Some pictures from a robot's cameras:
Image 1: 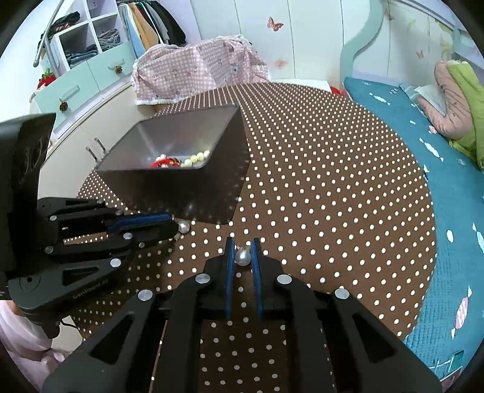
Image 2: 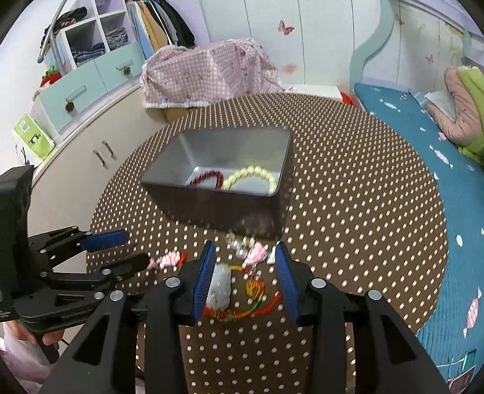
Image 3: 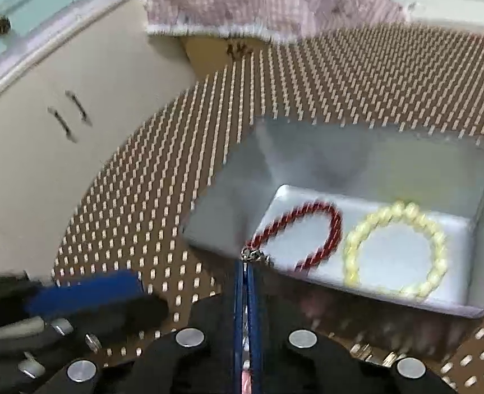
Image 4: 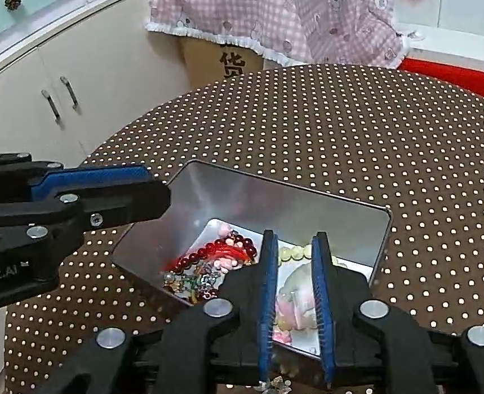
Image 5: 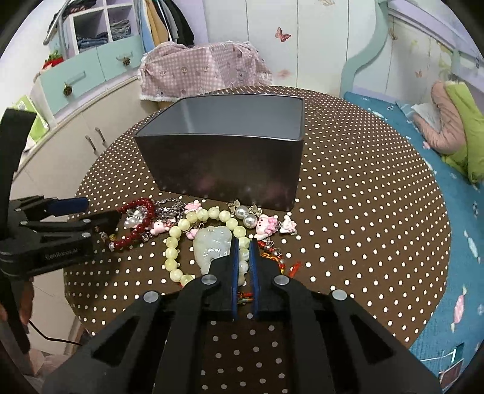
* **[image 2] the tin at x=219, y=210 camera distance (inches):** 6.7
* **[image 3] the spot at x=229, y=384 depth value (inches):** 2.7
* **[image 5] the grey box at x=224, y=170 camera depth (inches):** 5.6
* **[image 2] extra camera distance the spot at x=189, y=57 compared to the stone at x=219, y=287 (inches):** 24.0
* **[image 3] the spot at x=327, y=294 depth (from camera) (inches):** 5.3
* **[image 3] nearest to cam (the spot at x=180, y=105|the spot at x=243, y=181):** spot at x=243, y=181
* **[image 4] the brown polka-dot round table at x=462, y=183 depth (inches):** 10.4
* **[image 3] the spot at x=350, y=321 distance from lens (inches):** 5.8
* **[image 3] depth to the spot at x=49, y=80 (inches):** 30.8
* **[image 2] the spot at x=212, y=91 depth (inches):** 33.8
